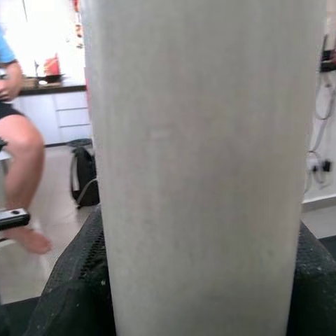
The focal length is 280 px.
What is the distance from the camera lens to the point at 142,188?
0.171 ft

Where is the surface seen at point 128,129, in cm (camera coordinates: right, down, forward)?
(-0.7, -0.7, 5.1)

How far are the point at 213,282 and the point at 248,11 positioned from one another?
0.152 ft

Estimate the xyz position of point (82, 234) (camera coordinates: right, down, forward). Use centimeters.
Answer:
(-2.1, 1.6, 6.9)

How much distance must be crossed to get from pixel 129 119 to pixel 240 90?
20mm

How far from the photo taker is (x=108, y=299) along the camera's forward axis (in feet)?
0.204

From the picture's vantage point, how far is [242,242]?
0.171ft

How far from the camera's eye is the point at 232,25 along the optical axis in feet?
0.141

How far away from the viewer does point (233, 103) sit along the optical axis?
47 millimetres

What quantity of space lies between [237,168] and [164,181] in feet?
0.043

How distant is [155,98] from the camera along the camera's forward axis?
48 millimetres

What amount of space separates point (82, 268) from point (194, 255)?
26 mm

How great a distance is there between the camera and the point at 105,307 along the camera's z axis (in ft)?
0.203

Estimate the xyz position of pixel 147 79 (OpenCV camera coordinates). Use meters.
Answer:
(-0.003, -0.015, 0.047)

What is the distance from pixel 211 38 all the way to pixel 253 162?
0.022 m

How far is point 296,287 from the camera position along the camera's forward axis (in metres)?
0.062

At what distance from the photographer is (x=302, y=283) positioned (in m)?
0.061
